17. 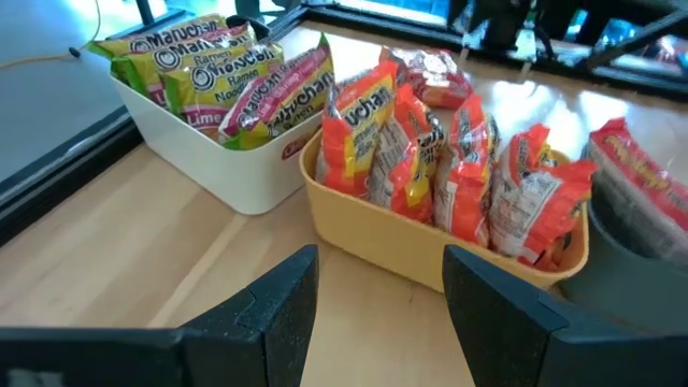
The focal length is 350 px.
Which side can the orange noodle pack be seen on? right
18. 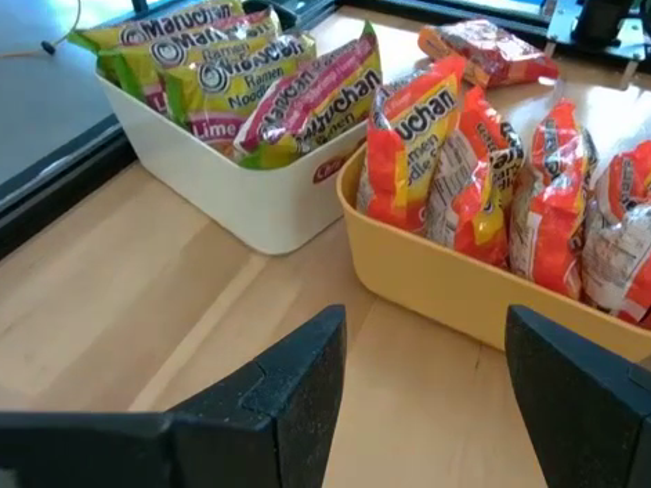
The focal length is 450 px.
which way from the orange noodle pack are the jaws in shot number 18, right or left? left
